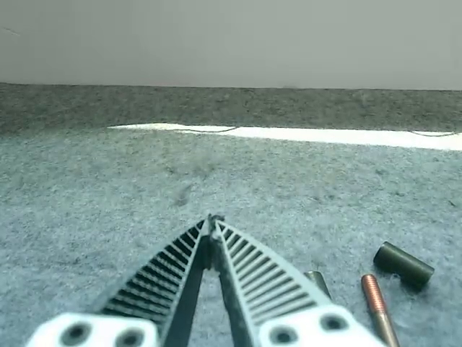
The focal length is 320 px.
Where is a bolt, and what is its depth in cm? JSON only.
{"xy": [377, 307], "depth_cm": 20.4}
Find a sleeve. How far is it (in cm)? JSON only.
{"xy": [403, 264], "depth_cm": 22.0}
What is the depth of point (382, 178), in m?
0.307
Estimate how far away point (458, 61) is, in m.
0.411
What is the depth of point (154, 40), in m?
0.428
